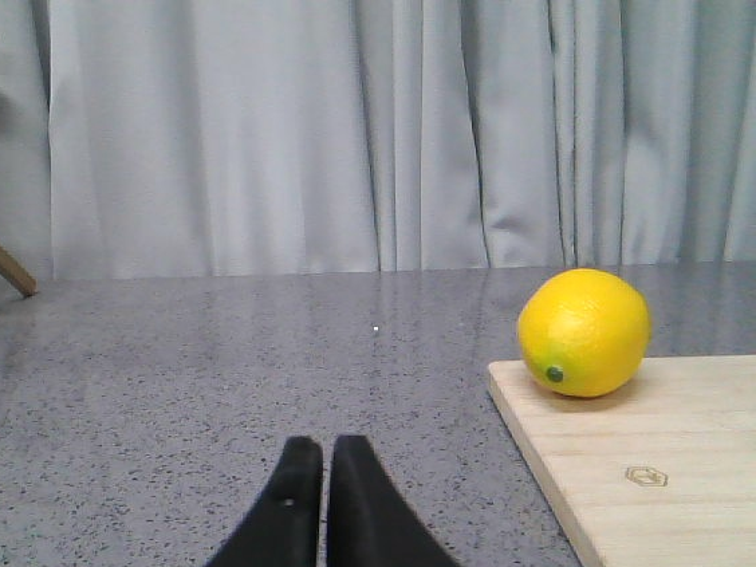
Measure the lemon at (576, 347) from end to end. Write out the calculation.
Physical size ≈ 7.6 cm
Opposite edges: (554, 392), (613, 274)
Size in the image = sqrt((613 - 554)^2 + (392 - 274)^2) = 132 px
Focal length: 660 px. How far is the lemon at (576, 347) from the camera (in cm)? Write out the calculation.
Distance from the camera = focal length * physical size / size in the image = 660 * 7.6 / 132 = 38.0 cm
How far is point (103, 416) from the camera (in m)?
0.419
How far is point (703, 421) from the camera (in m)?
0.344
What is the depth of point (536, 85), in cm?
68.3
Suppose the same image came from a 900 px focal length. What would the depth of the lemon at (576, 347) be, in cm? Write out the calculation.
Distance from the camera = focal length * physical size / size in the image = 900 * 7.6 / 132 = 51.8 cm
